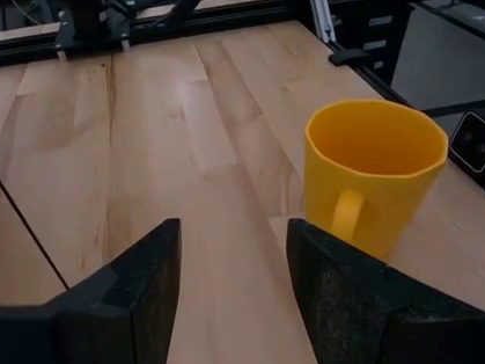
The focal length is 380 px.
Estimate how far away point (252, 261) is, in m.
0.293
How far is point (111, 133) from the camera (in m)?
0.443
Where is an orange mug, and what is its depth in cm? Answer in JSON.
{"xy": [377, 143], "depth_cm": 28.8}
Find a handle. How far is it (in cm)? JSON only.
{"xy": [348, 206], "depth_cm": 22.0}
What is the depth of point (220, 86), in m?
0.506
